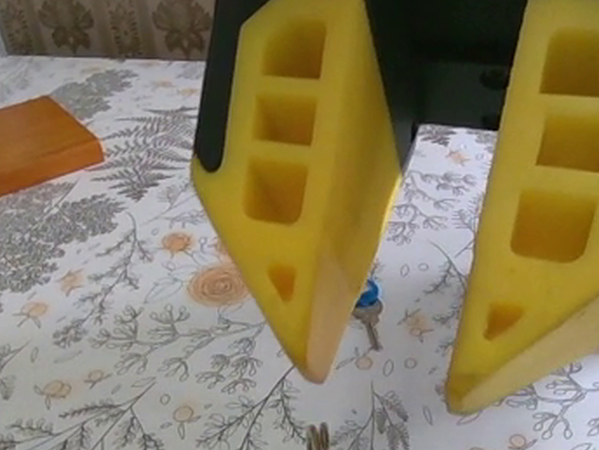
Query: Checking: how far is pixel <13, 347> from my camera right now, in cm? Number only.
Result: 35.6
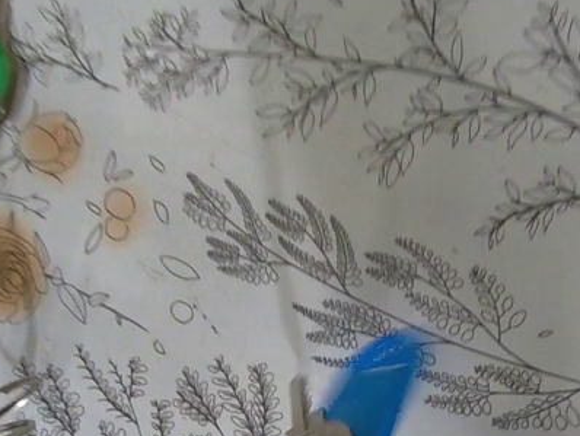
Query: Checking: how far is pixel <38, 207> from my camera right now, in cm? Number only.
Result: 15.6
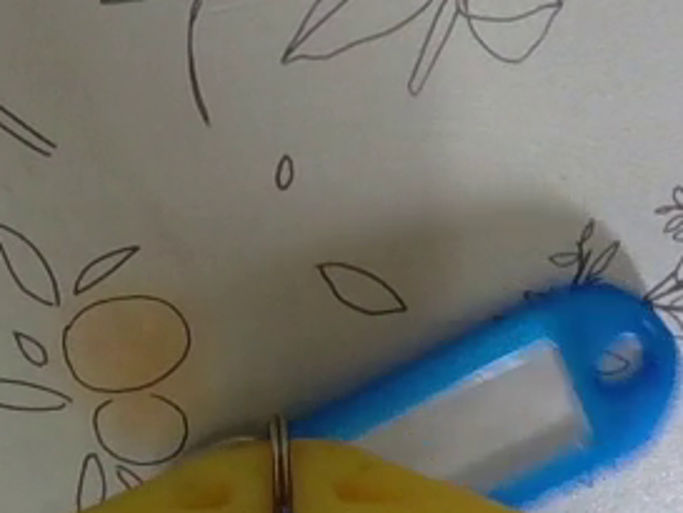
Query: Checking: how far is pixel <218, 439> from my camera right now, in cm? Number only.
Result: 10.5
